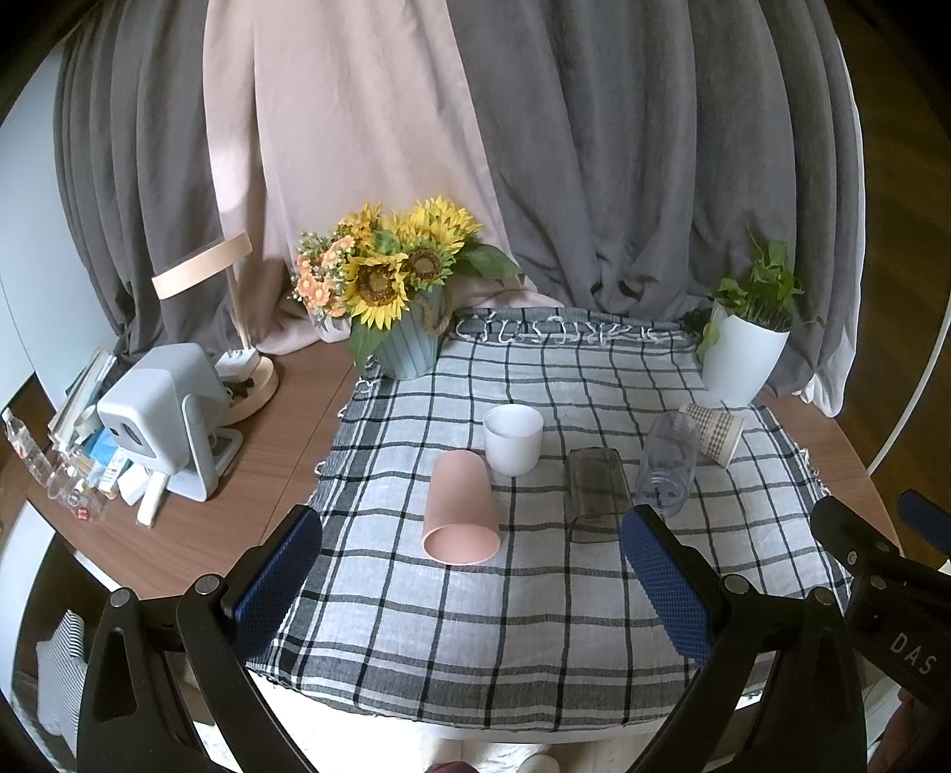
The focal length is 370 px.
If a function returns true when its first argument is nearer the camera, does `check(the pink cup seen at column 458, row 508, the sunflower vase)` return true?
yes
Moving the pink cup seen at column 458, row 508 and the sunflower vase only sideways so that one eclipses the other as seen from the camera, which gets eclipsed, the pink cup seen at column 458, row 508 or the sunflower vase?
the sunflower vase
